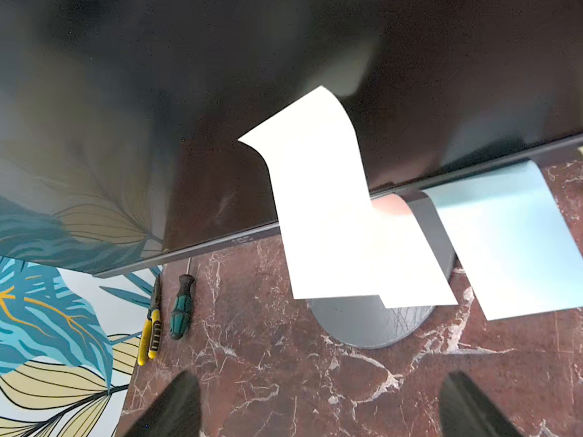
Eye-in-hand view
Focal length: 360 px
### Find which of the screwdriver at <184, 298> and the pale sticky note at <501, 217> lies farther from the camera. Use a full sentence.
Comparing the pale sticky note at <501, 217> and the screwdriver at <184, 298>, the more distant object is the screwdriver.

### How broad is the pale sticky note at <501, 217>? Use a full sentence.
Edge to edge, the pale sticky note at <501, 217> spans 50 mm.

